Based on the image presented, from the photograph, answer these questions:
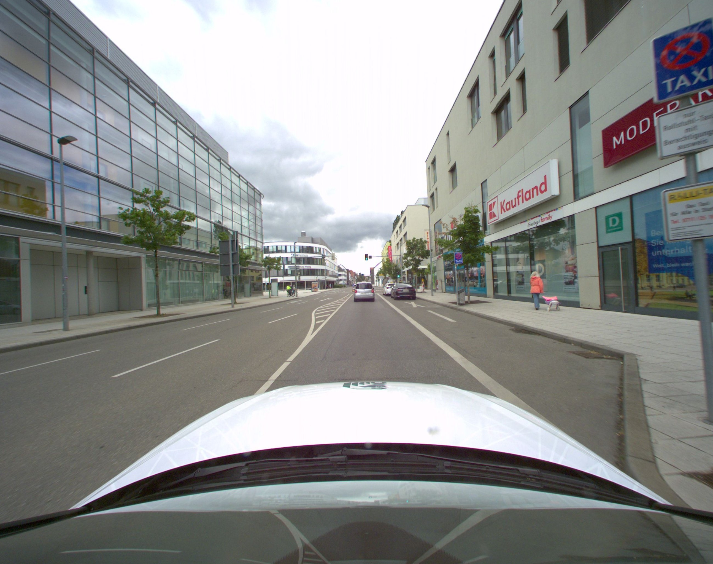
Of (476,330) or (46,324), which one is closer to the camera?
(476,330)

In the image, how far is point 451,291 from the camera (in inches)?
1023

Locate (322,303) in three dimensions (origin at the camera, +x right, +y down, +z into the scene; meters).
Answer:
(-2.54, 1.60, 20.03)

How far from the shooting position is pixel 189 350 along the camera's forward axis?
6599 millimetres

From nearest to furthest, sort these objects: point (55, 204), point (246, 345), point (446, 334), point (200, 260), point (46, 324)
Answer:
point (246, 345)
point (446, 334)
point (46, 324)
point (55, 204)
point (200, 260)

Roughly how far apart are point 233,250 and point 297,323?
14044mm

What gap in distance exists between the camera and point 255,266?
123 feet

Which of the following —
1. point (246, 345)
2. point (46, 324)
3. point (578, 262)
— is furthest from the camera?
point (46, 324)

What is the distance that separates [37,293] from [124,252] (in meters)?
4.70

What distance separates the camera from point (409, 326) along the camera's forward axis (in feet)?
28.5

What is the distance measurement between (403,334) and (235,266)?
58.5ft

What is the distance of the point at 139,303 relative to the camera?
1999 cm

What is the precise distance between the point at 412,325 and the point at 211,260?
81.7ft

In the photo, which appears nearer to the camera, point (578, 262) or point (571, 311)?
point (571, 311)

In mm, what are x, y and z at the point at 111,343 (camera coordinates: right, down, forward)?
(-7607, 1886, 8459)

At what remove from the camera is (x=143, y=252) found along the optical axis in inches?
800

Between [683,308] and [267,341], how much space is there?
1103 cm

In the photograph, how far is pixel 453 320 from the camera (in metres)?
9.91

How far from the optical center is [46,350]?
7.84m

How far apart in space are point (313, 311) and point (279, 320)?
3298 mm

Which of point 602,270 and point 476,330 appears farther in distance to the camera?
point 602,270

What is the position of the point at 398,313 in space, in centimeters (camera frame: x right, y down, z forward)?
(202, 146, 1261)

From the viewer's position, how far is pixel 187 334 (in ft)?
29.8
